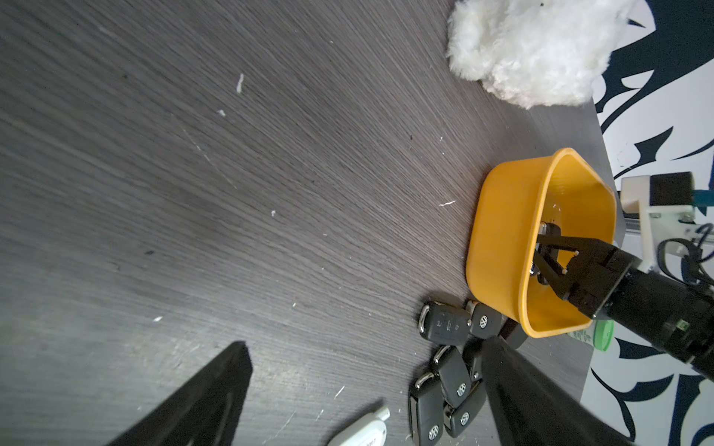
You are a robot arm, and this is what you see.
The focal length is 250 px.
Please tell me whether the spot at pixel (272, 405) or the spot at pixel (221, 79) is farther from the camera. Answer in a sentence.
The more distant is the spot at pixel (272, 405).

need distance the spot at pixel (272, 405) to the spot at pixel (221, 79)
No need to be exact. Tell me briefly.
Estimated: 19 cm.

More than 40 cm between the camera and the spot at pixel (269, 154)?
nope

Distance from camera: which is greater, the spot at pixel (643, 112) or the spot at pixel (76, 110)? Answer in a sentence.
The spot at pixel (643, 112) is farther.

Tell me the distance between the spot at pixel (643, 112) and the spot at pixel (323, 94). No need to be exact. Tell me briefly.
Around 63 cm, point to point.

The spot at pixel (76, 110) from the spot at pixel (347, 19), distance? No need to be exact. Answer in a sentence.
The distance is about 15 cm.

